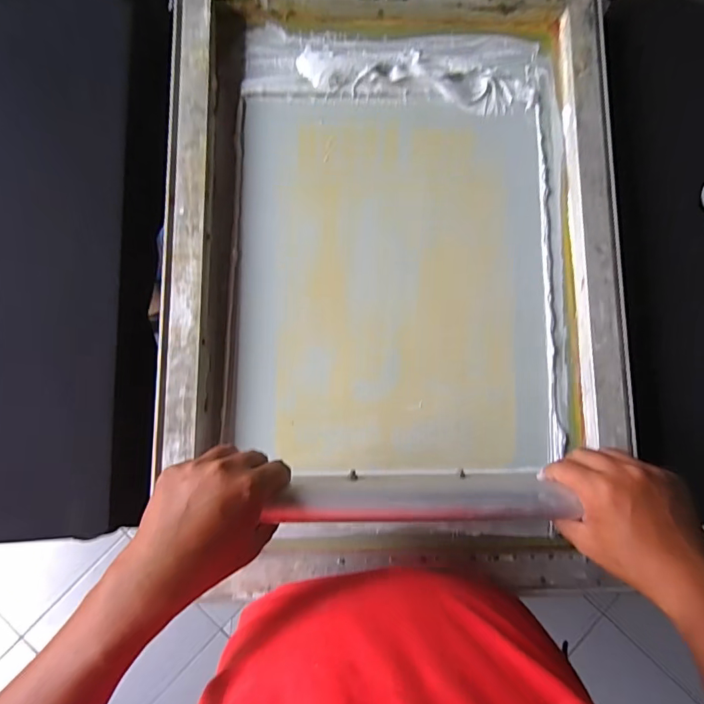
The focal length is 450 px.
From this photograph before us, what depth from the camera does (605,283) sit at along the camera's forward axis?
1.566 ft

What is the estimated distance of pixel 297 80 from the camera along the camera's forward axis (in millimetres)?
556

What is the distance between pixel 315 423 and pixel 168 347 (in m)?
0.163

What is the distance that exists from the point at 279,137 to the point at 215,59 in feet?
0.376

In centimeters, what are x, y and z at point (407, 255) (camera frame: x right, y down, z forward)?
(5.9, -9.8, 49.8)

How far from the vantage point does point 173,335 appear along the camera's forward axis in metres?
0.462

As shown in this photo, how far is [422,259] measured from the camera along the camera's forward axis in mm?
497

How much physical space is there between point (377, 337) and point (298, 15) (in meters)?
0.382

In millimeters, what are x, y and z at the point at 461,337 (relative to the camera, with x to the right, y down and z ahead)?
(117, -11, 483)

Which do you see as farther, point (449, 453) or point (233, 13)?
point (233, 13)

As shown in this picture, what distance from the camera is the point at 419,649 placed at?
24.8cm

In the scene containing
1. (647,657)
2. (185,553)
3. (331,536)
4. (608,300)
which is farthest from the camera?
(647,657)

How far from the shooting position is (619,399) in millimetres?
446

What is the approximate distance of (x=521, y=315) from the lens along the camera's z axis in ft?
1.645

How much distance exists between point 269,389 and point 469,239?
0.879 feet

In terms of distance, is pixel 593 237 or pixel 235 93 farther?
pixel 235 93

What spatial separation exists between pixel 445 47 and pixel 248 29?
0.225 metres

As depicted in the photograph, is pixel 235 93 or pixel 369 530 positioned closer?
pixel 369 530

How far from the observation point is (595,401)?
1.475ft

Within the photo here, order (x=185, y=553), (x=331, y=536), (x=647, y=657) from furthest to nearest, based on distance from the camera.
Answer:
(x=647, y=657)
(x=331, y=536)
(x=185, y=553)

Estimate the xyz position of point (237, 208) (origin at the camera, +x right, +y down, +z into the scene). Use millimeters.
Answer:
(-124, -150, 521)

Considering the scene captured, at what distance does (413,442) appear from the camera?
1.502ft

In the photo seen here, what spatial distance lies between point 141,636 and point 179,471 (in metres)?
0.105
